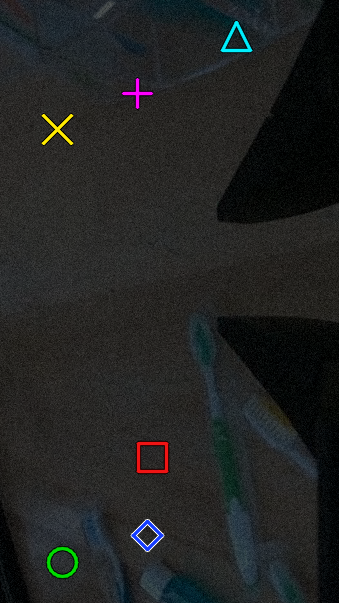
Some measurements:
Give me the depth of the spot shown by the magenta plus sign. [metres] 0.241 metres.
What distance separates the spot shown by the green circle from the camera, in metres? 0.433 metres.
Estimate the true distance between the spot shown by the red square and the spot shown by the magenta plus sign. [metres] 0.242 metres.
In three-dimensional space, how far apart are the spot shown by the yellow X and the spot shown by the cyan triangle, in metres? 0.145 metres.
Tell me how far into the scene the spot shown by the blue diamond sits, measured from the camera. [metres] 0.325 metres.
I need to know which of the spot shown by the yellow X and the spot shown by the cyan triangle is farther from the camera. The spot shown by the yellow X.
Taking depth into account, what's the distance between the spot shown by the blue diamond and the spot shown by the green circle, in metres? 0.172 metres.
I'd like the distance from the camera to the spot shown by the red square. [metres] 0.302 metres.
